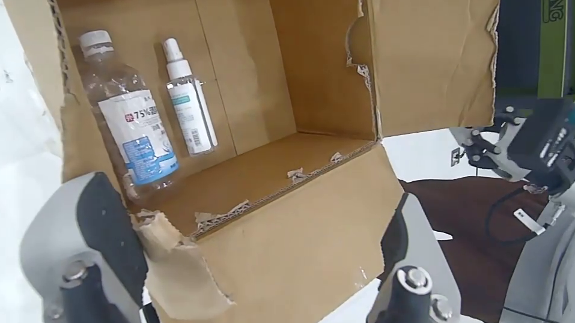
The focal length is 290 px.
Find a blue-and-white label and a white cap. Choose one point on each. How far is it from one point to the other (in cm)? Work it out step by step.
Blue-and-white label: at (133, 119), depth ~ 27.8 cm
White cap: at (95, 37), depth ~ 27.0 cm
Gap across the image ~ 8.6 cm
Depth gap = 27.8 - 27.0 = 0.8 cm
Straight-line distance = sqrt(gap across the image**2 + depth gap**2) = sqrt(8.6**2 + 0.8**2) = 8.6 cm
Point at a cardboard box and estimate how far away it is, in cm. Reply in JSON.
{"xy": [328, 33], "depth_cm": 33.9}
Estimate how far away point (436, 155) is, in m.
1.885
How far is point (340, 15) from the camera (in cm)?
31.5
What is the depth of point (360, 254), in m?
0.289
